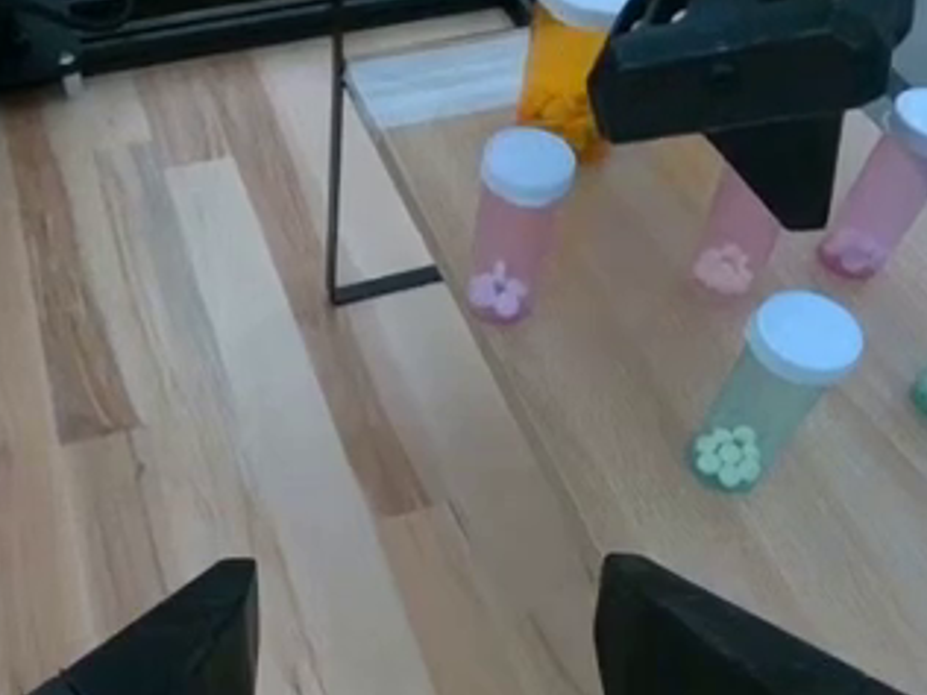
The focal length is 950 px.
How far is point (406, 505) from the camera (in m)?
0.448
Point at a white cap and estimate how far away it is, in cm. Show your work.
Pixel: (802, 329)
Edge pixels: (754, 313), (854, 363)
Apparent span = √((854 - 754)² + (363 - 313)²) = 112 px
Real span ≈ 2.7 cm
Depth = focal length × real span / apparent span = 950 × 2.7 / 112 = 22.9 cm
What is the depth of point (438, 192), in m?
0.356
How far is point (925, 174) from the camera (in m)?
0.298
